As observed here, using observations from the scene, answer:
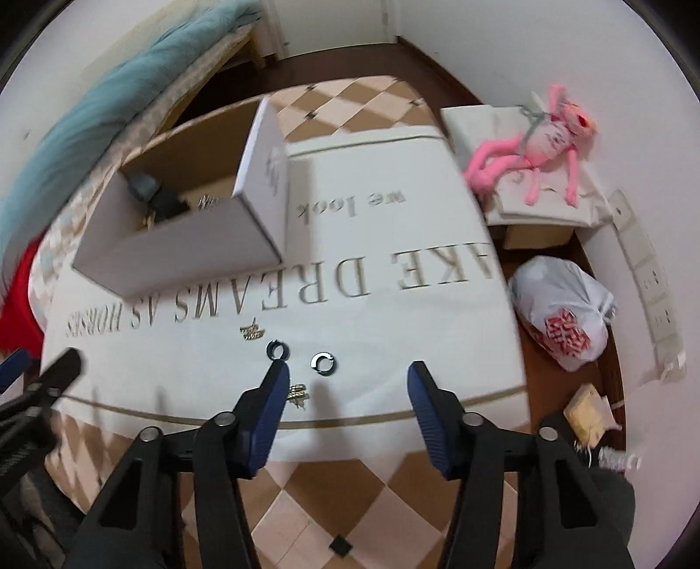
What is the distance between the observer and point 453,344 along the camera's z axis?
0.150m

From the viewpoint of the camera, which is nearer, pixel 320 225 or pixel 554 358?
pixel 320 225

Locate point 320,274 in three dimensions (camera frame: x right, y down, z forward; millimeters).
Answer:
(-18, -15, 177)

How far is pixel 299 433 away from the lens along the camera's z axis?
0.141m

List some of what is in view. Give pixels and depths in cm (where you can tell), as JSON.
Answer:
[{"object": "white mat", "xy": [393, 324], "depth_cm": 15.9}, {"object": "pink plush toy", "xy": [531, 144], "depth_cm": 46.7}, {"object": "dark ring", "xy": [278, 349]}, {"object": "checkered floor", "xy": [315, 494], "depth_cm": 12.5}]

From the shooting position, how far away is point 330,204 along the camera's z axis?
19.9 cm

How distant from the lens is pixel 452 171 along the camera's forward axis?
0.201 m

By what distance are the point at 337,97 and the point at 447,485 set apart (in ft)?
1.285

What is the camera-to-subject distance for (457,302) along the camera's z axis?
159 mm

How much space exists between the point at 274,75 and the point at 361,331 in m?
1.933

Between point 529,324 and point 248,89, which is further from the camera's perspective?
point 248,89

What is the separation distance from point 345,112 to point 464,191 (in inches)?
6.56

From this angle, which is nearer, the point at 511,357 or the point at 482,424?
the point at 482,424

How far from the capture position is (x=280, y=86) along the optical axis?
3.913 ft

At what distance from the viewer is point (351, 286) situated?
17.1 centimetres

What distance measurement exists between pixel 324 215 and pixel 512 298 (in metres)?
0.558

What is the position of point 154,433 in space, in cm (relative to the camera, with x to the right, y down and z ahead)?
(-5.9, 4.2, 5.9)

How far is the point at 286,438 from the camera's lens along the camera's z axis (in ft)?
0.460
